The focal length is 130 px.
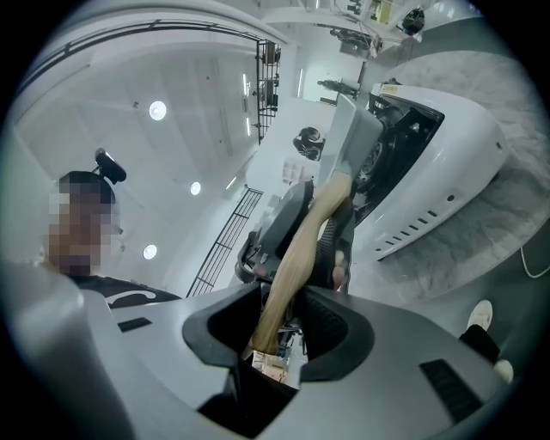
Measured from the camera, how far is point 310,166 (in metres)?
3.684

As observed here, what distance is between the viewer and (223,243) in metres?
4.386

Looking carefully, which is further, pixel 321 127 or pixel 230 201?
pixel 230 201

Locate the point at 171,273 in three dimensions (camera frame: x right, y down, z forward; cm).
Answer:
(-380.7, 194.1, 370.0)

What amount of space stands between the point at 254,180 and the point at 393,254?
5576 millimetres

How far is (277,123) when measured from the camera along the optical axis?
11.631ft

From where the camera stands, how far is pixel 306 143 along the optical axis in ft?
9.687

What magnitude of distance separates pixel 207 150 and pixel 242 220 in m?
3.007

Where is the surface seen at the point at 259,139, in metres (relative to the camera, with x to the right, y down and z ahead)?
(-0.823, -3.607, 5.265)

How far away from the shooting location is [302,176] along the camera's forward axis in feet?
13.261

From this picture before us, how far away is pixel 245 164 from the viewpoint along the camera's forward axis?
5.969 metres

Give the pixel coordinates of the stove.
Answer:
[447,171]

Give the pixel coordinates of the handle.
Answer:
[296,258]

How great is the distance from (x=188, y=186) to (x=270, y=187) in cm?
307.6

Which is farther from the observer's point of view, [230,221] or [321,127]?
[230,221]

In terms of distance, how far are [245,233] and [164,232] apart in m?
2.789

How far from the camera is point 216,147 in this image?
14.704ft

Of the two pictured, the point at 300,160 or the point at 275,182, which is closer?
the point at 300,160

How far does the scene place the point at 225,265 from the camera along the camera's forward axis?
3983mm
